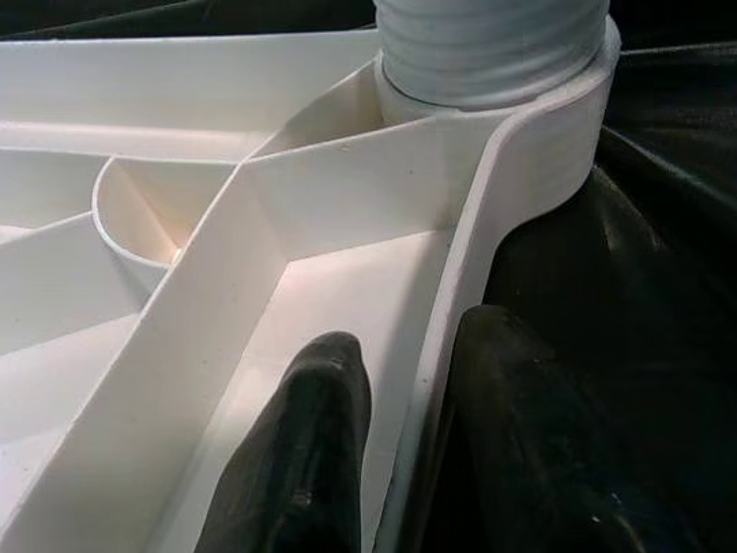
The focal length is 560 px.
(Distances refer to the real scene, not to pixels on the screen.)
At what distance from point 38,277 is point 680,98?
192 mm

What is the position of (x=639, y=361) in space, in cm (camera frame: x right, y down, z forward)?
(5.6, 1.8, 11.5)

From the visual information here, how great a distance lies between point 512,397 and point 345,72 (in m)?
0.131

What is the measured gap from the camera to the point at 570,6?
107 millimetres

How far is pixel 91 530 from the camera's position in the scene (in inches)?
4.12

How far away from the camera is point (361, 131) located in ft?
0.512

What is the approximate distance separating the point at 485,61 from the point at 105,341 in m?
0.133

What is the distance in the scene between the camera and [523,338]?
81mm

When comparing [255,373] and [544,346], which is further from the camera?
[255,373]

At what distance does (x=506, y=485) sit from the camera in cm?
6.4

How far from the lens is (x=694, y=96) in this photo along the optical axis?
160 mm

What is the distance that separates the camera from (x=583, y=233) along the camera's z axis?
14.0 centimetres

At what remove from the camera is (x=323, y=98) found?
150 mm

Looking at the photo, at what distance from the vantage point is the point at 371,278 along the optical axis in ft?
0.513

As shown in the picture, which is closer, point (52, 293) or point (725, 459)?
point (725, 459)

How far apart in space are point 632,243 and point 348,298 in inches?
2.89

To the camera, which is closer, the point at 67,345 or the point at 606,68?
the point at 606,68

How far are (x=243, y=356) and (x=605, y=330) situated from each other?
0.090 m

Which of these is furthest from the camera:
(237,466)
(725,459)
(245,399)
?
(245,399)

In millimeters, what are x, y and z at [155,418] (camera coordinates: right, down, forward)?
(-47, 31, 120)

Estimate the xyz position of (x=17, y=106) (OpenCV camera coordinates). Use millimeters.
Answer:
(-149, -72, 230)

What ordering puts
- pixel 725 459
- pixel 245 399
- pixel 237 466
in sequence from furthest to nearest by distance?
pixel 245 399 → pixel 725 459 → pixel 237 466

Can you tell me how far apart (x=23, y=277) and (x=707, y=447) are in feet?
0.570
